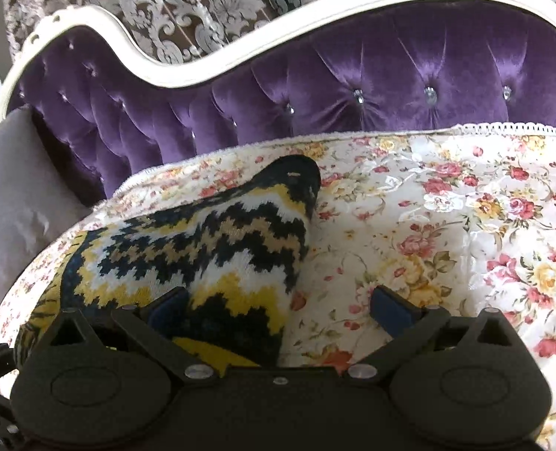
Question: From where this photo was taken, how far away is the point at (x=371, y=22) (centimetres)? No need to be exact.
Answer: ~24 cm

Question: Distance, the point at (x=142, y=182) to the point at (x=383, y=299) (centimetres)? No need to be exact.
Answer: ~46 cm

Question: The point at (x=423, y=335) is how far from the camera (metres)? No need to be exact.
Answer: ~0.07 m

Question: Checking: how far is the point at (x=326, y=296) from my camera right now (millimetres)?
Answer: ~149 mm

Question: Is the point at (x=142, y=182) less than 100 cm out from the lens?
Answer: Yes

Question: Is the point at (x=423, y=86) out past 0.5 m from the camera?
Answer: No

